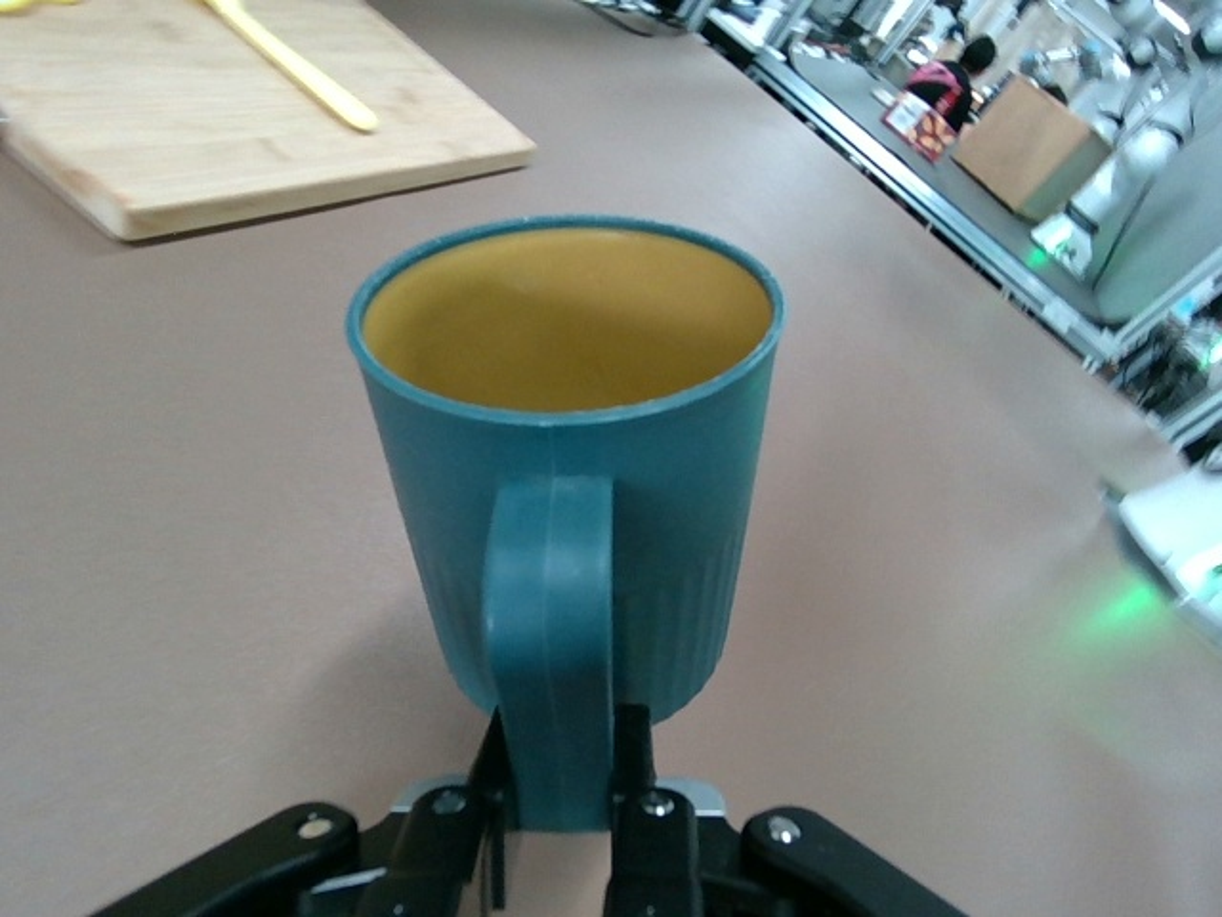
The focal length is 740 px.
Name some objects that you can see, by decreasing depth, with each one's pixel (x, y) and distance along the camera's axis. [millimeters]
- yellow utensil: [344, 106], 427 mm
- wooden cutting board: [153, 119], 334 mm

